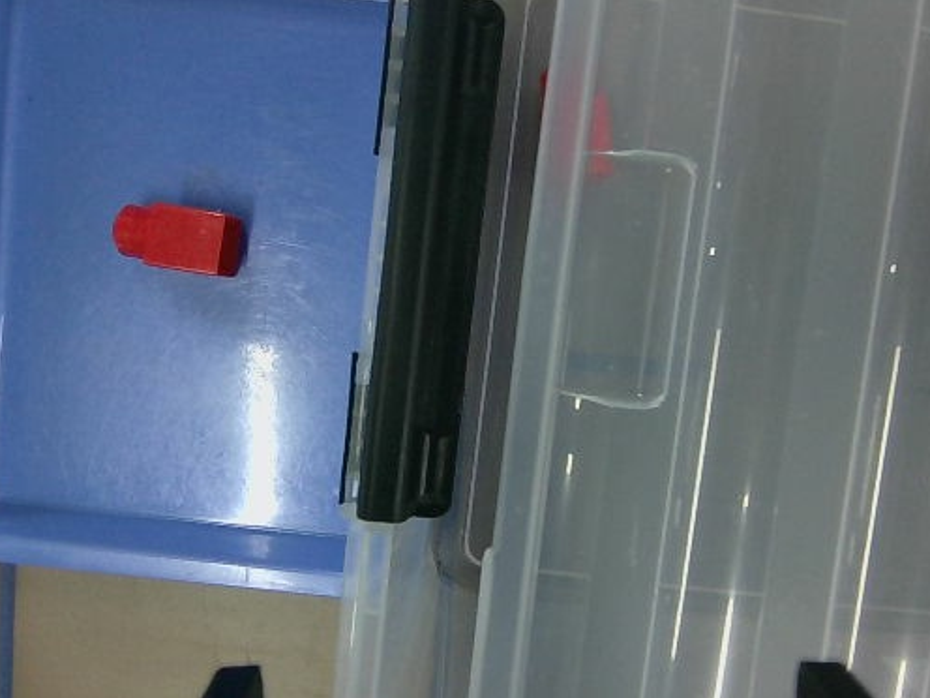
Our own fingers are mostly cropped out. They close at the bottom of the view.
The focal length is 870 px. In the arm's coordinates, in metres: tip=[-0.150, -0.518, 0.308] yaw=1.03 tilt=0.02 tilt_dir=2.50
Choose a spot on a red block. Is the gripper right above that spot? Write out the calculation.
Red block: at (169, 235)
Where the gripper would land: (490, 420)
Offset right in the picture ≈ -0.158 m
Offset up in the picture ≈ 0.099 m
Picture right, in the arm's axes = (cos(yaw), sin(yaw)) = (cos(1.03), sin(1.03)) = (0.515, 0.857)
Picture up, in the arm's axes = (-sin(yaw), cos(yaw)) = (-0.857, 0.515)
Move = offset right × picture right + offset up × picture up = -0.158 × (0.515, 0.857) + 0.099 × (-0.857, 0.515) = (-0.166, -0.084) m
Target = tip + move = (-0.150, -0.518) + (-0.166, -0.084) = (-0.316, -0.602) m
Length of the move = √((-0.166)² + (-0.084)²) = 0.186 m
Lined up (within 0.02 m)? 0.186 ≥ 0.02, so no
